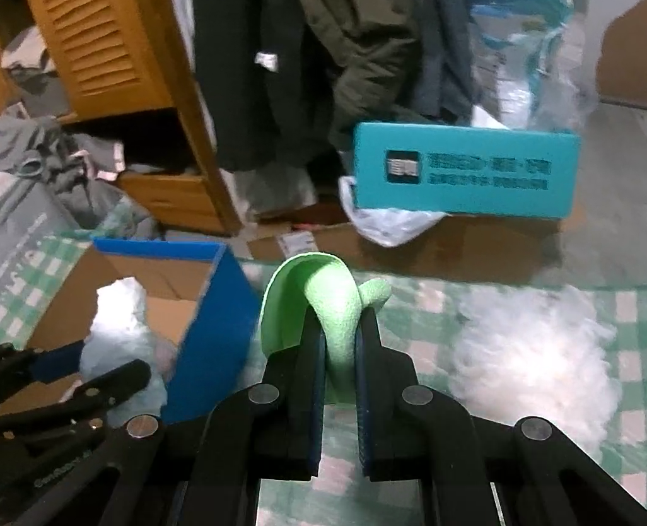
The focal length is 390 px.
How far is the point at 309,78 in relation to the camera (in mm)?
591

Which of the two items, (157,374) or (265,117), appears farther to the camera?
(265,117)

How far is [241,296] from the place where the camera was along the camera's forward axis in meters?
0.407

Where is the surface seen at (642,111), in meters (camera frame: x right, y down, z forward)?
(1.373, -0.610, 1.153)

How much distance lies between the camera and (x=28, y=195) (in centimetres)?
61.5

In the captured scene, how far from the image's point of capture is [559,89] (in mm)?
472

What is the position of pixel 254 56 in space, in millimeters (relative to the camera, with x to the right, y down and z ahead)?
(-120, -342, 579)

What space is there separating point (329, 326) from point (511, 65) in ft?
1.763

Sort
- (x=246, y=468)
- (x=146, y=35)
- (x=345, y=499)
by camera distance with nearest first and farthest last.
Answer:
(x=246, y=468), (x=345, y=499), (x=146, y=35)

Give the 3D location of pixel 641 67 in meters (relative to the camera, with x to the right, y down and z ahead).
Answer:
(1.308, -0.765, 1.043)

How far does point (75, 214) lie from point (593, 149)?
1.642 meters

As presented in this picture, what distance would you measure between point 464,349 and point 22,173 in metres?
0.818

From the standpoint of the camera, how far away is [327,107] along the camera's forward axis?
2.116 ft

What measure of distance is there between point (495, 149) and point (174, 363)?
19.12 inches

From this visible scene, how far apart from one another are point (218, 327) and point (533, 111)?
0.523 m

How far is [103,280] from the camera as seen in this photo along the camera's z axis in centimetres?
47.0

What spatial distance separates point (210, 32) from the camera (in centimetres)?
54.8

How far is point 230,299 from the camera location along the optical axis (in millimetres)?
385

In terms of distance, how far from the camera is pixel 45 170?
85.9cm

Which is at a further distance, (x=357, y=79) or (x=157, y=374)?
(x=357, y=79)

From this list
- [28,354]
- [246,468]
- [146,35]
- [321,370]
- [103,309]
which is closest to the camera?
[246,468]

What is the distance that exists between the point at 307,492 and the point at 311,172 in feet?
2.583

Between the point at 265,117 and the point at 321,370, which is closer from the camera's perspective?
the point at 321,370
